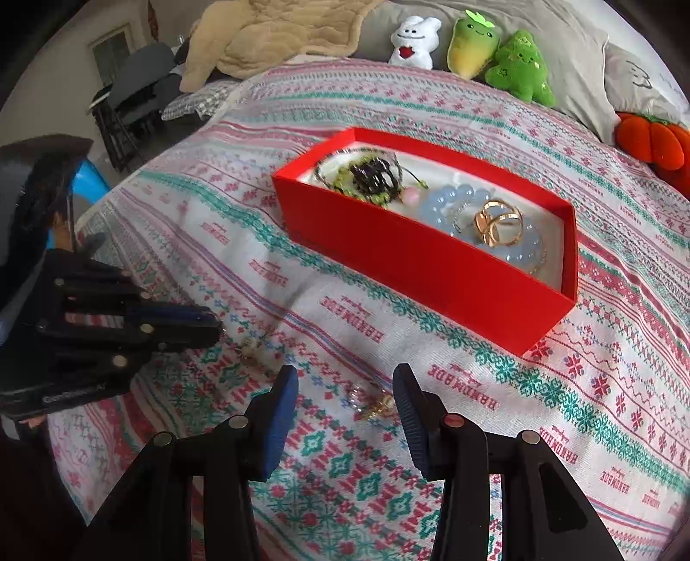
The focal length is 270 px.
**Question:** Point (x=147, y=218) is less than 15 inches from camera, true?
**Answer:** yes

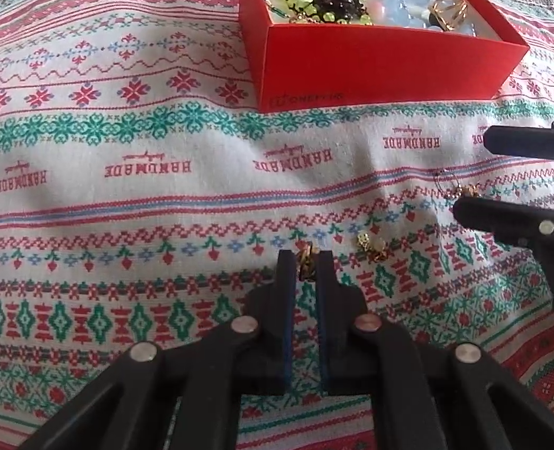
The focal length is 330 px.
**Question:** Point (x=412, y=230) is less than 3 inches from camera, true?
**Answer:** no

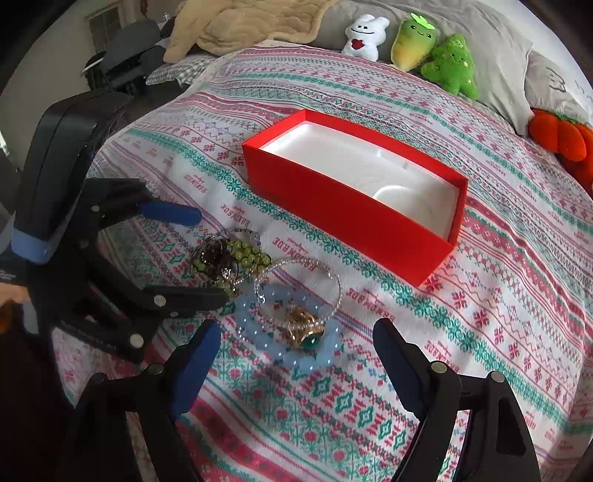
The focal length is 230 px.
**Question:** Point (x=480, y=172) is less than 5.9 inches from camera, true?
**Answer:** no

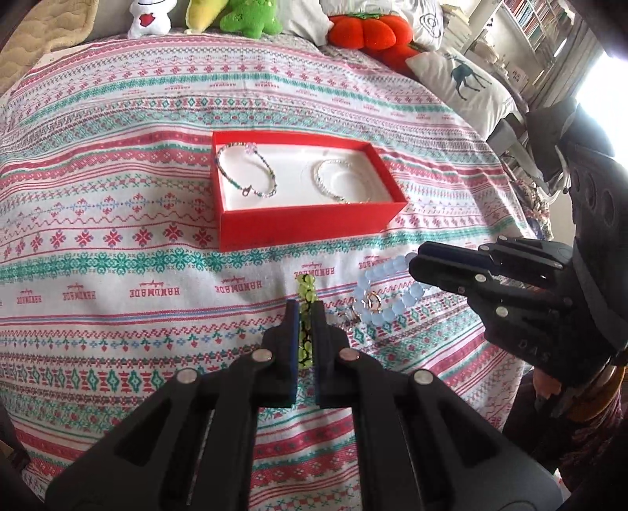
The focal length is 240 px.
**Question:** Point (x=488, y=145) is less than 10 inches from camera, true?
**Answer:** no

